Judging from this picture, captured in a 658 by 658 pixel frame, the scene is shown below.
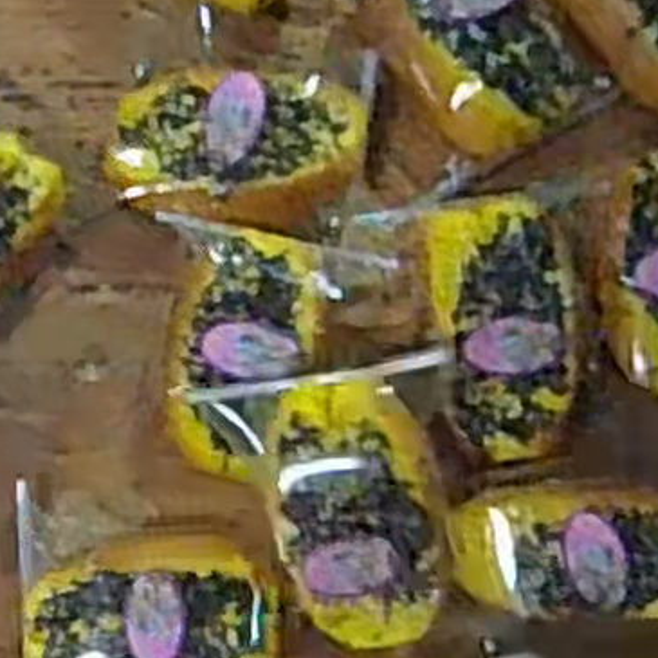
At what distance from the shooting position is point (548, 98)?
64.4cm

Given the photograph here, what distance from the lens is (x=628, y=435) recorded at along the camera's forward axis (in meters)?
0.626

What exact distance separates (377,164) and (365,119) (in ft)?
0.097

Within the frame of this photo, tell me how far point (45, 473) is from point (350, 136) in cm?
20.8

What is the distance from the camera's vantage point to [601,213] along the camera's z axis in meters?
0.625

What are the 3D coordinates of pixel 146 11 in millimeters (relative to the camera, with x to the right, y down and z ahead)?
(-88, -150, 667)

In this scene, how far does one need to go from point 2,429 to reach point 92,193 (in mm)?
122

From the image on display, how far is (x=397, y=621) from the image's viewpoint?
57.6cm

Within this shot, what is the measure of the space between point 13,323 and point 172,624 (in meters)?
0.169

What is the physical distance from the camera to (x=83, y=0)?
67.4cm

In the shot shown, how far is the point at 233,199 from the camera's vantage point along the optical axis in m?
0.615

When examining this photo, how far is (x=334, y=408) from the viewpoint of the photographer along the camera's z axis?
55.6cm

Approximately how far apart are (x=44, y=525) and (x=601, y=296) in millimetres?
269

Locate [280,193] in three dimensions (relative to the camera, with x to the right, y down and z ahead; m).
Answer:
(-0.022, -0.059, 0.616)

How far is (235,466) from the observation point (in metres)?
0.603

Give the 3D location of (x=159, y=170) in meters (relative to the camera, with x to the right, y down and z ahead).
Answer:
(-0.077, -0.072, 0.627)

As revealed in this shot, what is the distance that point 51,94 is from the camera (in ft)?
2.192

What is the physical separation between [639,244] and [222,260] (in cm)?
18.2
